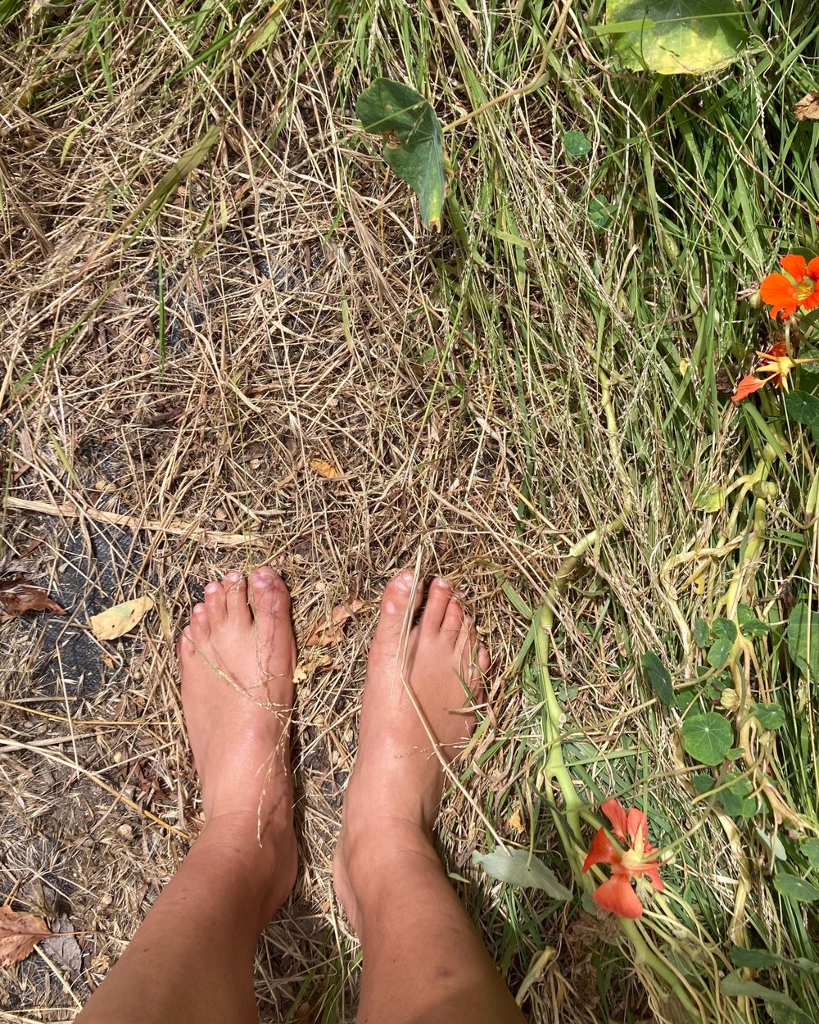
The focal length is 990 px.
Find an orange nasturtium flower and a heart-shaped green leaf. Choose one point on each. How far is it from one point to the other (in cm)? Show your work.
Orange nasturtium flower: pixel (623, 860), depth ≈ 60.5 cm
Heart-shaped green leaf: pixel (409, 142), depth ≈ 64.8 cm
Gap in the image plane ≈ 47.3 cm
Depth gap = 64.8 − 60.5 = 4.3 cm
Distance = √(gap in the image plane² + depth gap²) = √(47.3² + 4.3²) = 47.5 cm
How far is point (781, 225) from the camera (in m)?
0.703
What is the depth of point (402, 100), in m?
0.634
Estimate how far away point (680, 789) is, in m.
0.706
